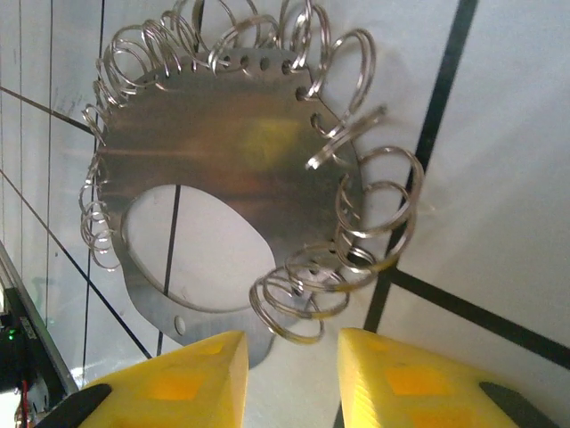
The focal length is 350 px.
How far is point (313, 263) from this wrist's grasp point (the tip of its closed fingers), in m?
0.024

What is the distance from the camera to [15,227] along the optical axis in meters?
0.398

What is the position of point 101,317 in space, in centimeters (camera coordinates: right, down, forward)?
(-11.9, 6.5, 22.8)

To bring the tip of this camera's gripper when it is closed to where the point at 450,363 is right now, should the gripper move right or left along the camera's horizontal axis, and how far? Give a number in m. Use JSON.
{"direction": "right", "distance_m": 0.031}

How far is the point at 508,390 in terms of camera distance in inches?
2.33

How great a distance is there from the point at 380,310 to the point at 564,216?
4.4cm

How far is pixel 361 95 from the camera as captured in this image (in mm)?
90

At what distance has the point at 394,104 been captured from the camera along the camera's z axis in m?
0.084

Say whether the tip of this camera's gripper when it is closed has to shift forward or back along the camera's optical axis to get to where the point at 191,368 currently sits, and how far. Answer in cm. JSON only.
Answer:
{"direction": "back", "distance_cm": 2.2}

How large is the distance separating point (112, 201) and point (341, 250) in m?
0.152

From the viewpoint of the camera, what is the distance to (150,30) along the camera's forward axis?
155mm

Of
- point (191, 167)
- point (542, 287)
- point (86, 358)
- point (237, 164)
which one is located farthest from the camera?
point (86, 358)

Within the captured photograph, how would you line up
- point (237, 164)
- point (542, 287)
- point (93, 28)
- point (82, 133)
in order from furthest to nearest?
point (82, 133), point (93, 28), point (237, 164), point (542, 287)

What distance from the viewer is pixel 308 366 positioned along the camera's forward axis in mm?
107

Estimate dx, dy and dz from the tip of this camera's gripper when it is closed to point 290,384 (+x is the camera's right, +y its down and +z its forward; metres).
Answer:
(0.000, 0.020, 0.020)

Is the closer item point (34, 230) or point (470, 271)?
point (470, 271)

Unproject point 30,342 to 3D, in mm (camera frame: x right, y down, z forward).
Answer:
(-253, 124, 347)

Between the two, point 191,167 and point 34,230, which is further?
point 34,230

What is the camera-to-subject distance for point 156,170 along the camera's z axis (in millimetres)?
162

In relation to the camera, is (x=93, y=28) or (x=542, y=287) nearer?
(x=542, y=287)

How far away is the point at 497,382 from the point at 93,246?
22.5cm

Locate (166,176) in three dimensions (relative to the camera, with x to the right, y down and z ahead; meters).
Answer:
(-0.052, -0.018, 0.156)

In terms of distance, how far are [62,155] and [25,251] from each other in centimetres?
17.4

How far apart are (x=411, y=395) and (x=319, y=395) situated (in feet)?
0.157

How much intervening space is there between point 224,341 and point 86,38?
22.1cm

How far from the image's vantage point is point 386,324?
0.292 feet

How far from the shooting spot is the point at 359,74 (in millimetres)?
90
